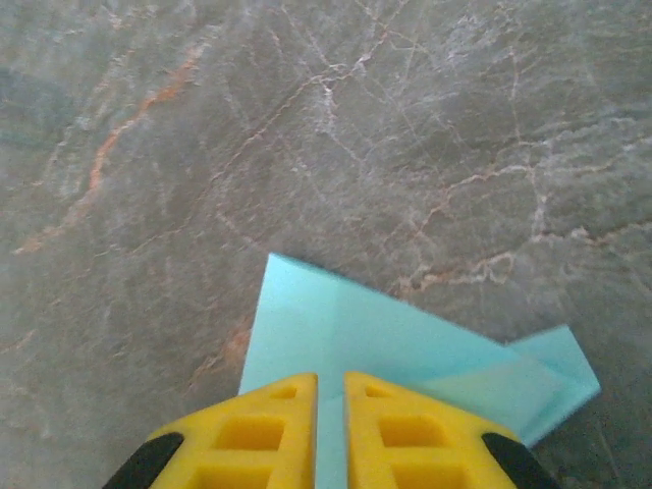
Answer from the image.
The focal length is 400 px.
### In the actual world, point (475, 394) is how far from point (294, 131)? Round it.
They're about 8cm apart.

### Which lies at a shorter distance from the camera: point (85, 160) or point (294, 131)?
Point (294, 131), by the look of it.

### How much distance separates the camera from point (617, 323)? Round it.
It's 7cm away.

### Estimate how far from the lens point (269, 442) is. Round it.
About 7cm.

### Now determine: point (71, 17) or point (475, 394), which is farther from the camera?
Point (71, 17) is farther.

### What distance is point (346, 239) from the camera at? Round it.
About 11cm from the camera.

